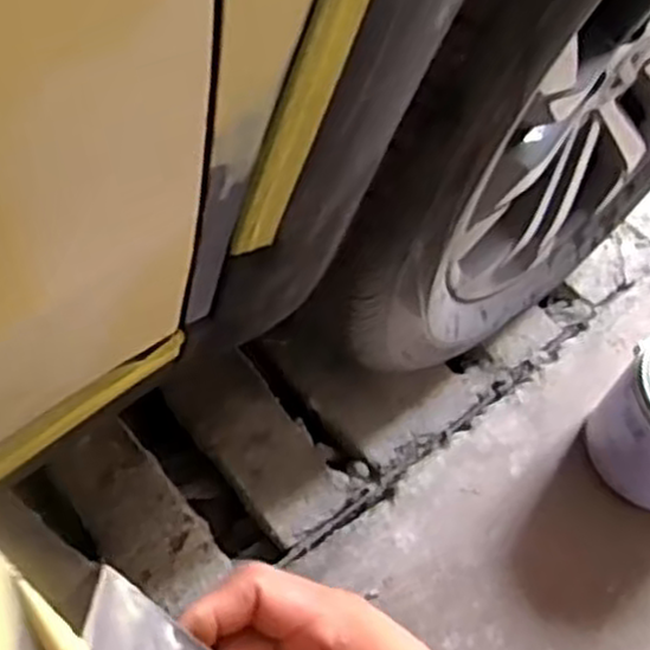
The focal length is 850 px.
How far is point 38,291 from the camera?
358 millimetres

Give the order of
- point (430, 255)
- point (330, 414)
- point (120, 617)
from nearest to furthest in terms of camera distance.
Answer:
point (120, 617)
point (430, 255)
point (330, 414)

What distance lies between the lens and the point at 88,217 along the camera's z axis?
0.36 meters

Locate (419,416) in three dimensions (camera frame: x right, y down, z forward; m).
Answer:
(0.114, 0.112, 1.061)

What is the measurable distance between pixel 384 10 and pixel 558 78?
0.31 meters

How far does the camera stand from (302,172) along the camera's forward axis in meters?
0.47

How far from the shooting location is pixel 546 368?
41.99 inches

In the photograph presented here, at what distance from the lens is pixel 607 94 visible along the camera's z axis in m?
0.88

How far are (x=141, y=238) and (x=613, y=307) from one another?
2.816 ft

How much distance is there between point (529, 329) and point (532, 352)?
0.03 meters

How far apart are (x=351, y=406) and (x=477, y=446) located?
0.525 feet

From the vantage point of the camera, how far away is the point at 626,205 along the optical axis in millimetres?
1122

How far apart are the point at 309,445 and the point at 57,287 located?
2.247 ft

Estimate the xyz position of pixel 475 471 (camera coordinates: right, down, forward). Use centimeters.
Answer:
(16.7, 16.6, 97.8)

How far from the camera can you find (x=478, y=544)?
923mm

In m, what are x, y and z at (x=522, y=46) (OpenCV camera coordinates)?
(0.123, -0.176, 0.577)

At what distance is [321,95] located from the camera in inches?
16.75

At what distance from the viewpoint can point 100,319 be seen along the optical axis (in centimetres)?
46.0

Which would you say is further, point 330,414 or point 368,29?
point 330,414

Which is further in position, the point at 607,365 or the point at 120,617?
the point at 607,365

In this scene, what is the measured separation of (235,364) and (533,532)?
15.51 inches

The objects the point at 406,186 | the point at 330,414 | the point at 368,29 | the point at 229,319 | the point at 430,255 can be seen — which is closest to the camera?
the point at 368,29

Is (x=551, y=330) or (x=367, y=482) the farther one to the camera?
(x=551, y=330)
